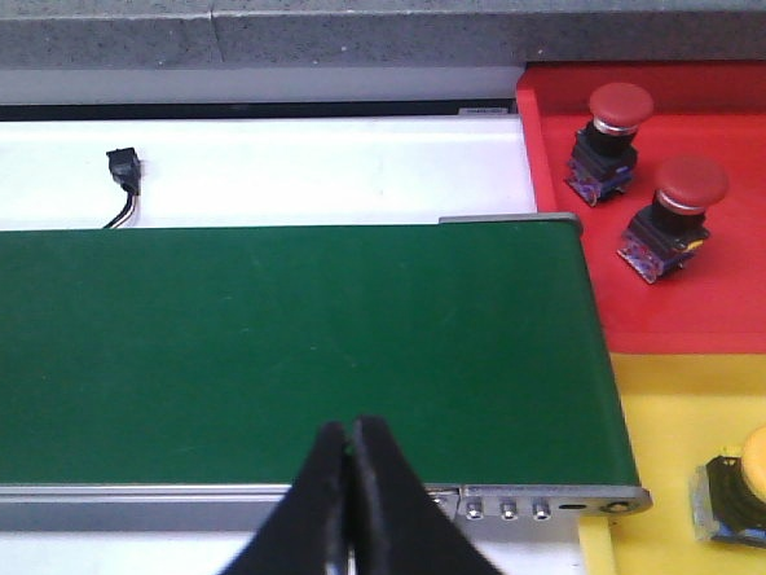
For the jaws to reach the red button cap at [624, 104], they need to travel 0.163 metres to the right, 0.043 metres up and 0.310 metres forward.
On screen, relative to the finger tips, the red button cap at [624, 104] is higher.
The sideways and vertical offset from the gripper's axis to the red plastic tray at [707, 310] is 0.214 metres to the right and 0.075 metres down.
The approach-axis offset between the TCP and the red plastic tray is 0.268 metres.
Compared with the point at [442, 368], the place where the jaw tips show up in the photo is lower.
